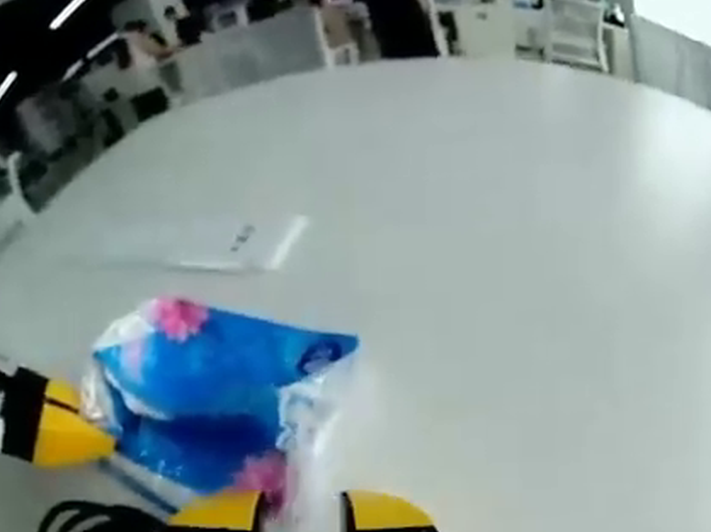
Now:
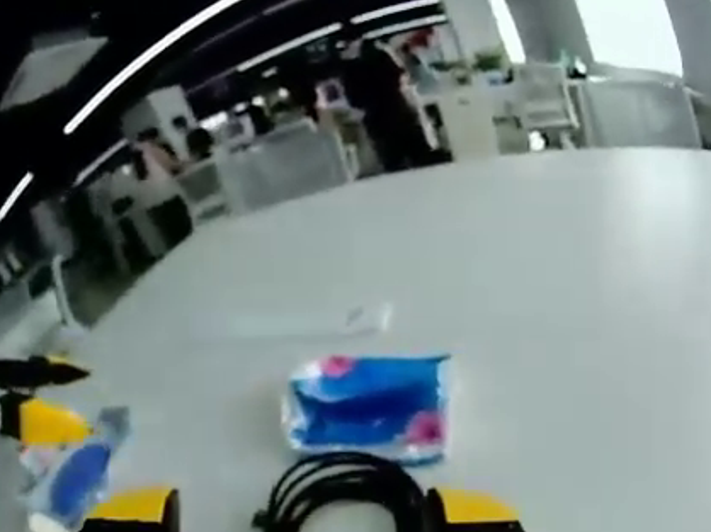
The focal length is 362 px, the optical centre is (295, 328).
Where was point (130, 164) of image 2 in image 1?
[115, 54]
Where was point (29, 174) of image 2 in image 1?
[13, 73]
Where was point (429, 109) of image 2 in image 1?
[443, 17]
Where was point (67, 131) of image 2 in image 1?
[52, 27]
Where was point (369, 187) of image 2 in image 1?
[343, 77]
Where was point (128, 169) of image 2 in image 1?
[114, 59]
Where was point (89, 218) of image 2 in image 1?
[78, 111]
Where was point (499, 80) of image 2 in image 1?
[526, 4]
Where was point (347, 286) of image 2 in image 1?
[258, 189]
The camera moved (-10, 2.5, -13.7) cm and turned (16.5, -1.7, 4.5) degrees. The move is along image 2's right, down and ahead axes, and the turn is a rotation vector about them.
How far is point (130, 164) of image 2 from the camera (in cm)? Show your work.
Same point in image 1: (115, 54)
Lens distortion: too large to triangulate
Depth by eye ≈ 313.9 cm
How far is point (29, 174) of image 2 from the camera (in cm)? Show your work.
Same point in image 1: (13, 73)
Lens distortion: too large to triangulate
Depth by eye ≈ 319.2 cm
